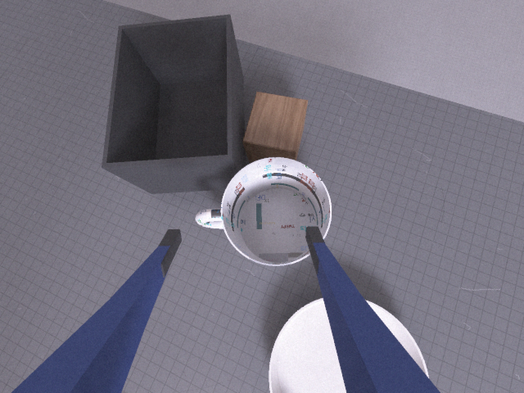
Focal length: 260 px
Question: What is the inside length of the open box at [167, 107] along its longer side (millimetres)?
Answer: 134 mm.

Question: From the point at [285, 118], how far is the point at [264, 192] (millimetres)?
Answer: 79 mm.

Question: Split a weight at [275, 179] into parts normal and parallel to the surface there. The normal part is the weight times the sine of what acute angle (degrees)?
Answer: 1 deg.

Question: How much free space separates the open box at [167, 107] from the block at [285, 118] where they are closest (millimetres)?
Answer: 4 mm.

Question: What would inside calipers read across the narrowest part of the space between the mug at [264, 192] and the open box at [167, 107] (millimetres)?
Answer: 11 mm.

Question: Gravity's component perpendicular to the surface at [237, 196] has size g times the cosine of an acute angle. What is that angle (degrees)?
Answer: 89 deg.

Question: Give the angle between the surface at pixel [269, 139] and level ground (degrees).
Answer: 0 deg.

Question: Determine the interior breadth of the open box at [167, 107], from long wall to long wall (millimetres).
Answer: 98 mm.

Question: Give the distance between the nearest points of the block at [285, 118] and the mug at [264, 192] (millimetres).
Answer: 18 mm.

